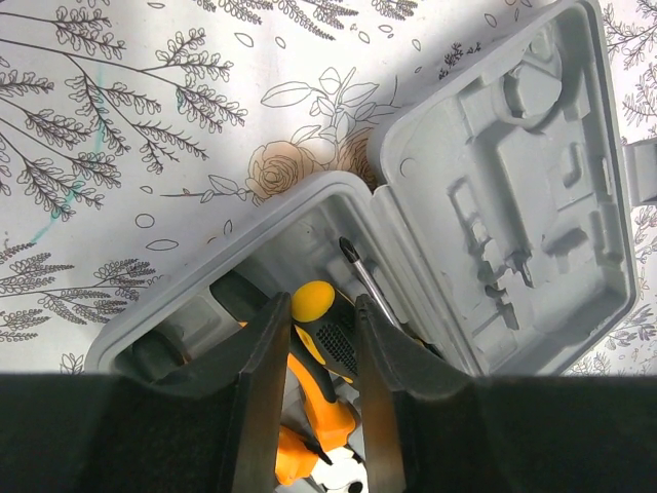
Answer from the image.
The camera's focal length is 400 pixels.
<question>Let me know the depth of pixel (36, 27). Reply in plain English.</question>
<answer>11.8 cm.</answer>
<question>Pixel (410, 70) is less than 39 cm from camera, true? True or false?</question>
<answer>true</answer>
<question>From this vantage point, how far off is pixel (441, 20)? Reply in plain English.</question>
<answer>16.7 cm, roughly.</answer>
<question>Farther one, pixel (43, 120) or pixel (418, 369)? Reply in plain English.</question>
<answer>Farther: pixel (43, 120)</answer>
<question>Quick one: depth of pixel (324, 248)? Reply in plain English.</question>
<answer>Roughly 17.5 cm.</answer>
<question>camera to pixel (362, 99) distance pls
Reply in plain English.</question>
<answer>Close to 16.5 cm.</answer>
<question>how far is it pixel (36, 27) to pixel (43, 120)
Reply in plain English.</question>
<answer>I get 2.7 cm.</answer>
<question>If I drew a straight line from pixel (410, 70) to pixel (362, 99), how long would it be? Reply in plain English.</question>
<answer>approx 2.5 cm</answer>
